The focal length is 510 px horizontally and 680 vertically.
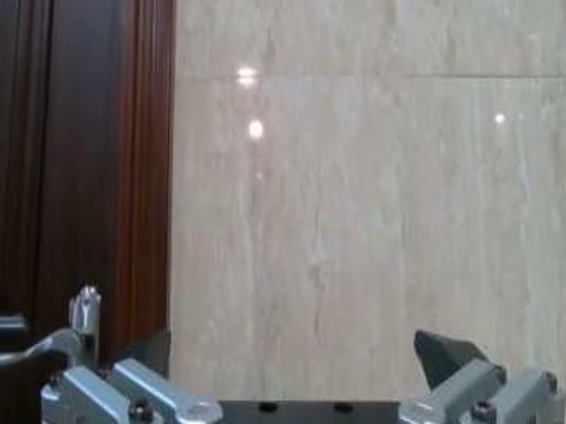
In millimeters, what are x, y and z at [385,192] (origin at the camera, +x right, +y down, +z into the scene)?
(106, -16, 534)

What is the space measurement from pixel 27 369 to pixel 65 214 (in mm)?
144

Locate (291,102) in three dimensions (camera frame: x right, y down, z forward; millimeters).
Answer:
(8, -88, 544)

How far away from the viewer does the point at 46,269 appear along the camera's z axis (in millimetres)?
616

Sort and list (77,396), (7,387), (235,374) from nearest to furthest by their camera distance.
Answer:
(77,396) < (235,374) < (7,387)

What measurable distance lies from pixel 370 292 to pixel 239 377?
145mm

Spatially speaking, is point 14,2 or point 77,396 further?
point 14,2

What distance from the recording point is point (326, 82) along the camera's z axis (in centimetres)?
54.7

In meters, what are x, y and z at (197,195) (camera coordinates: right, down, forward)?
(-0.090, -0.014, 0.533)

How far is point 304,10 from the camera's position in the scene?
55.6cm

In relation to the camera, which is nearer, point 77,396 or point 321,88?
point 77,396

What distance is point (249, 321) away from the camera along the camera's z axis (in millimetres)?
519

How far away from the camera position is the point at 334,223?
53.0 cm

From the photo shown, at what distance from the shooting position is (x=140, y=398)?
0.147 metres

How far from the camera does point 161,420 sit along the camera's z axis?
0.134 m

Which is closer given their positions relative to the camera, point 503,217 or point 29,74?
point 503,217

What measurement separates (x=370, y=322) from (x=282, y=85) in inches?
8.14

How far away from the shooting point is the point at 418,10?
55.7 cm

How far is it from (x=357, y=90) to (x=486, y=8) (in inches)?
6.28

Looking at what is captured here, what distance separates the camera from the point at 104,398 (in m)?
0.144

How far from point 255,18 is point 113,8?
21.6cm

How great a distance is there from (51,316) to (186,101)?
263 mm

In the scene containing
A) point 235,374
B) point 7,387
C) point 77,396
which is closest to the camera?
point 77,396
